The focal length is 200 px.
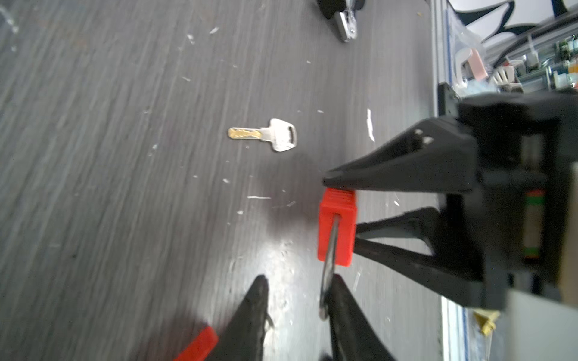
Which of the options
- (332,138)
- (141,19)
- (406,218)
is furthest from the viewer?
(332,138)

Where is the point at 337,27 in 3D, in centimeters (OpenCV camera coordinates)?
(4.3, -14.2, 21.1)

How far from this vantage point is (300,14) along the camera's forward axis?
18.5 centimetres

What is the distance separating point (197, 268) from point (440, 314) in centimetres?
31.1

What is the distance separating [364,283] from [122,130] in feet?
0.69

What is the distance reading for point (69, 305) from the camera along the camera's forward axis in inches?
3.41

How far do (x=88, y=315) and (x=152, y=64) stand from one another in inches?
4.70

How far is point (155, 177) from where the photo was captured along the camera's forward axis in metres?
0.11

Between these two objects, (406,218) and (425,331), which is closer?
(406,218)

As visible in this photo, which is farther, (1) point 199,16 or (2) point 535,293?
(1) point 199,16

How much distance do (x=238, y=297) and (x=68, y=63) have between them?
0.471ft

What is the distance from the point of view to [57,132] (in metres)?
0.09

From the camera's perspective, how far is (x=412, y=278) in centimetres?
11.5

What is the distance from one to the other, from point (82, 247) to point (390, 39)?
1.154 ft

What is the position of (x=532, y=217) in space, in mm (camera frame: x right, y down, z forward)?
(95, 17, 82)

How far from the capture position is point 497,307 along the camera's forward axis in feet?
0.32

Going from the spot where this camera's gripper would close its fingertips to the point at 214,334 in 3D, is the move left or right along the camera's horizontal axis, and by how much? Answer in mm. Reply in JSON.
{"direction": "left", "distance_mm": 44}

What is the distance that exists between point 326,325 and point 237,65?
0.643 ft

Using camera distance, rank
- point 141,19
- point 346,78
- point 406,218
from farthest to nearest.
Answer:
point 346,78
point 406,218
point 141,19

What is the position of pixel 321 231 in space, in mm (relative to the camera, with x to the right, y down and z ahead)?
(14, 32, 118)

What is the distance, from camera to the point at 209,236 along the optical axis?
12.0 centimetres

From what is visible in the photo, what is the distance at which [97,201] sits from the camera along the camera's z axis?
0.10m

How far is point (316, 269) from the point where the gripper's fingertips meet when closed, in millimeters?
71

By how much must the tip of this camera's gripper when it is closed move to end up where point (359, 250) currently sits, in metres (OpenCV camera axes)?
(0.042, -0.003, 0.039)

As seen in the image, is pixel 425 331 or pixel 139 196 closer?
pixel 139 196

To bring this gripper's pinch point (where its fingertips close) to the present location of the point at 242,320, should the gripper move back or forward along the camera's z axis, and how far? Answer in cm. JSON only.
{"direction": "back", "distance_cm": 2.8}

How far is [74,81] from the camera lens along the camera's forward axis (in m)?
0.10
